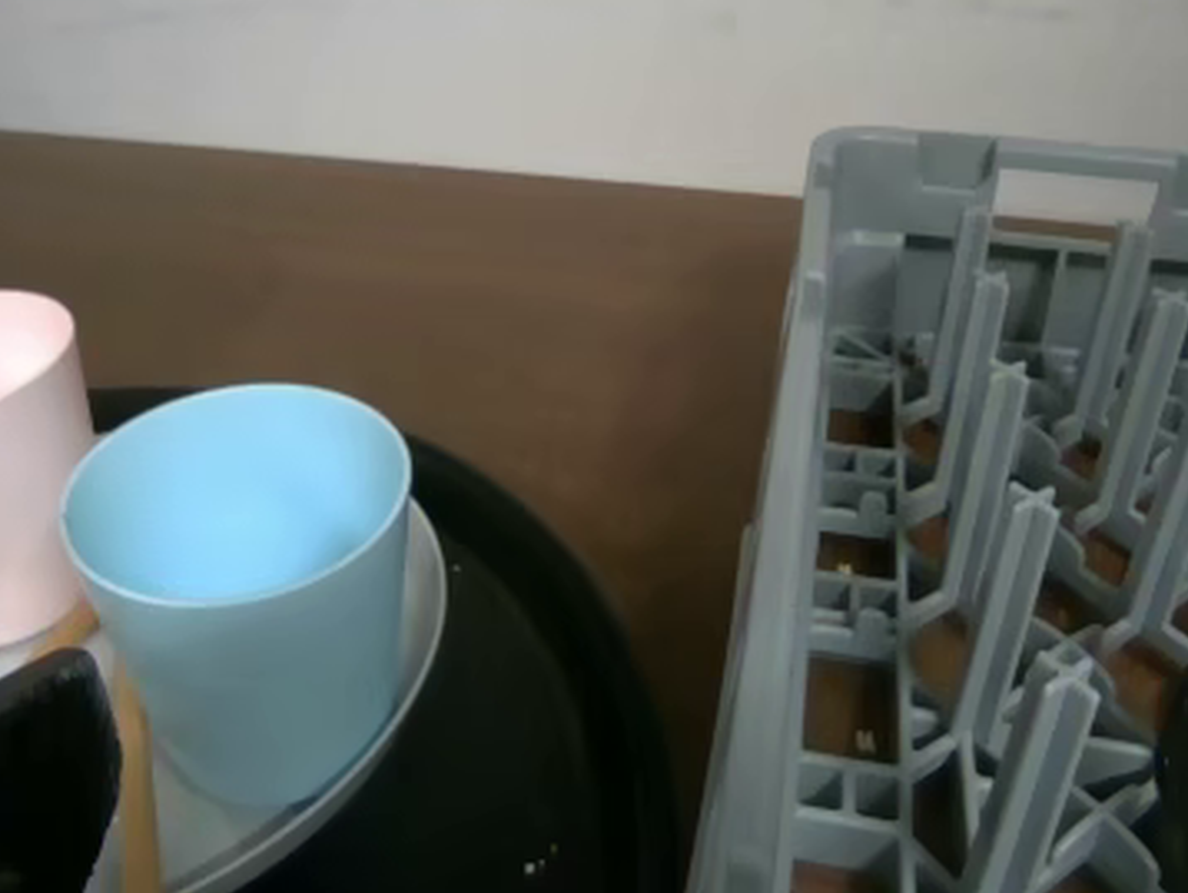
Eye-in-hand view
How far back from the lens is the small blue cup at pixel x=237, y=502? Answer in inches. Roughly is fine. 11 inches
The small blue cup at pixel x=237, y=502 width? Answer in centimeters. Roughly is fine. 6 centimeters
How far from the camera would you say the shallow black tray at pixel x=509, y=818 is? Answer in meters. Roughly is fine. 0.27 meters
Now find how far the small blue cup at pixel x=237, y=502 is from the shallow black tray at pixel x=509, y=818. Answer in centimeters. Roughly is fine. 11 centimeters
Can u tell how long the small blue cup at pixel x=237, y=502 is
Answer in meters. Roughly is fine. 0.10 meters
